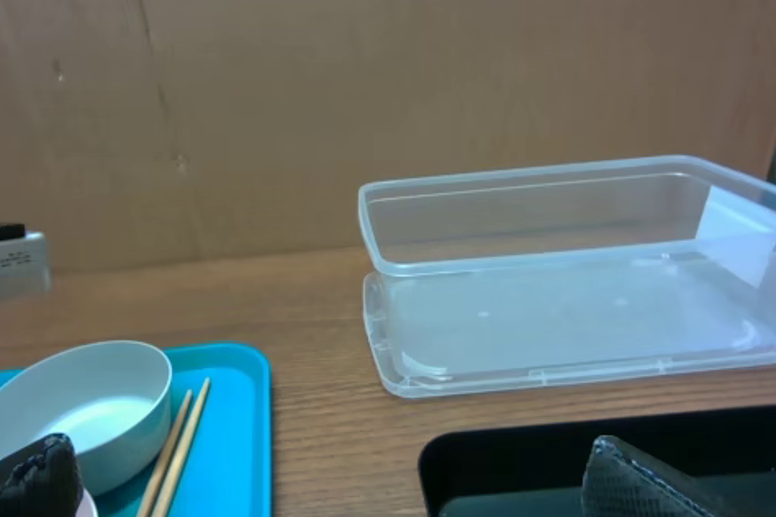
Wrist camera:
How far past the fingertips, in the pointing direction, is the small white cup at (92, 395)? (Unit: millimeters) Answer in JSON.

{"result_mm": 253}

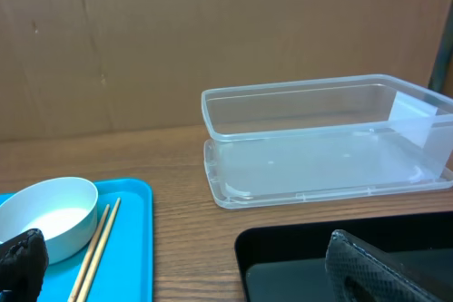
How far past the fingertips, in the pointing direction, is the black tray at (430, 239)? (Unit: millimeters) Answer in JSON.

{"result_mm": 155}

